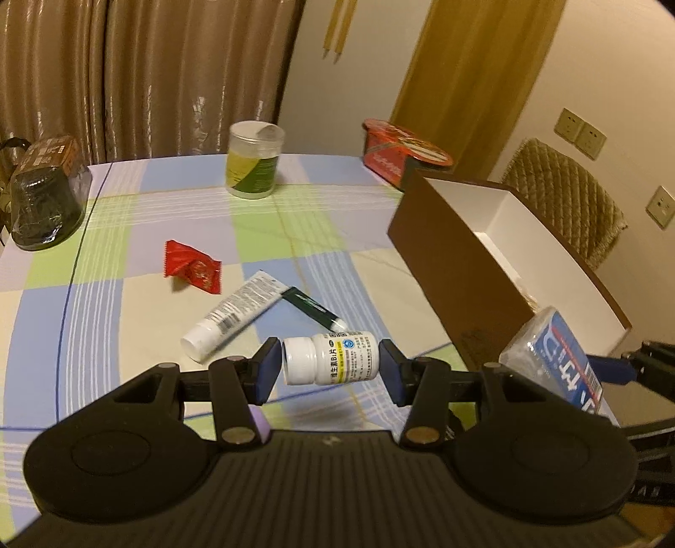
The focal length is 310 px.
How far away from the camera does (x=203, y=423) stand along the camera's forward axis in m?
0.226

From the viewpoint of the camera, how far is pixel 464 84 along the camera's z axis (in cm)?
65.4

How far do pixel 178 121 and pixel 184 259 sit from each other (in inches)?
48.32

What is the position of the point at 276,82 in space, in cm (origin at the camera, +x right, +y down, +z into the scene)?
(-23.9, -82.0, 119.4)

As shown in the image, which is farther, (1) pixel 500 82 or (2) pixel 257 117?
(2) pixel 257 117

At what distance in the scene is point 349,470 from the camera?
0.050 m

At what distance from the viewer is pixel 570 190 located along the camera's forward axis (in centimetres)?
67.4

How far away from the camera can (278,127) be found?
43.9 centimetres

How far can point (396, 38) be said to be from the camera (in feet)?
1.952

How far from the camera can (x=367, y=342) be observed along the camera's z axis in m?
0.148

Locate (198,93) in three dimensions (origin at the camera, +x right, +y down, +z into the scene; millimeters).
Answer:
(-576, -761, 1122)

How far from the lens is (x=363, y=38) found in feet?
2.287

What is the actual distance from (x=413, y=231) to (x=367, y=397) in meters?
0.233

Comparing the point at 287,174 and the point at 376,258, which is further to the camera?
the point at 287,174

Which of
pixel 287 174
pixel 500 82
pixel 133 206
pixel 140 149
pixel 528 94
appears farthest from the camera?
pixel 140 149

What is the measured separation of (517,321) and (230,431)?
0.290 m

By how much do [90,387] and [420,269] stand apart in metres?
0.408

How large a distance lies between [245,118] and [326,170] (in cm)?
95.1

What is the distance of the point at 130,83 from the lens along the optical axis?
94.3cm

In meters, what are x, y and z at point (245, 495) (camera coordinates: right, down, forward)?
(-0.015, 0.039, 0.043)

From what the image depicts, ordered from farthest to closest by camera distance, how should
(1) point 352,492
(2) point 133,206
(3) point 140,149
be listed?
(3) point 140,149 > (2) point 133,206 > (1) point 352,492

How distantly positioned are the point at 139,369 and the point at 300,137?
1.093 metres
